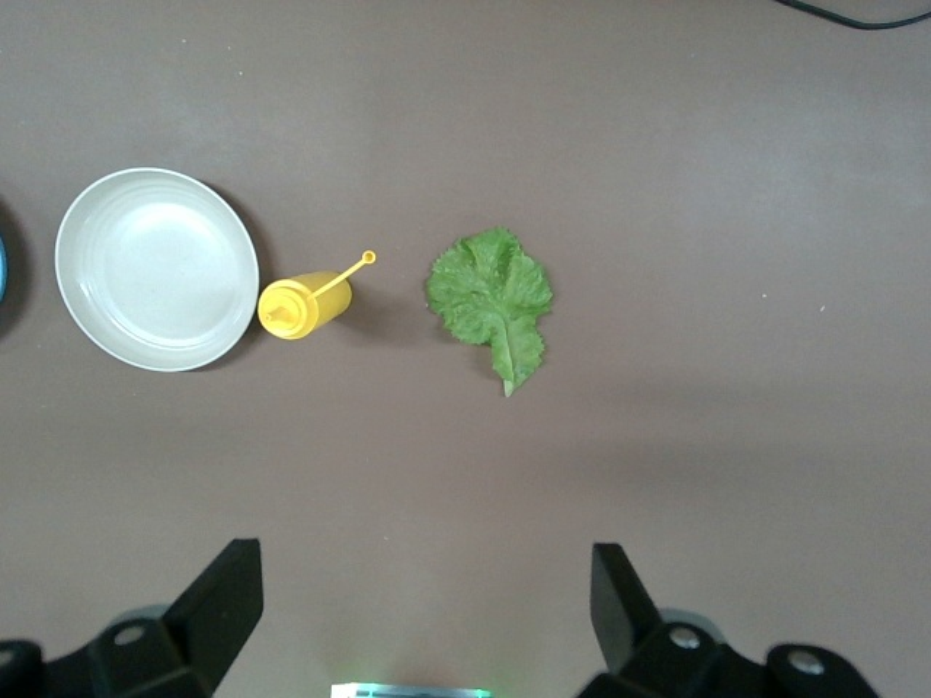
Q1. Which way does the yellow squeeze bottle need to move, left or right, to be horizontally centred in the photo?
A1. right

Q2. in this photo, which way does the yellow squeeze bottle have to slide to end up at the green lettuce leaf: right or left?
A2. right

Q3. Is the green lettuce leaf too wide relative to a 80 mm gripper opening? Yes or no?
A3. yes

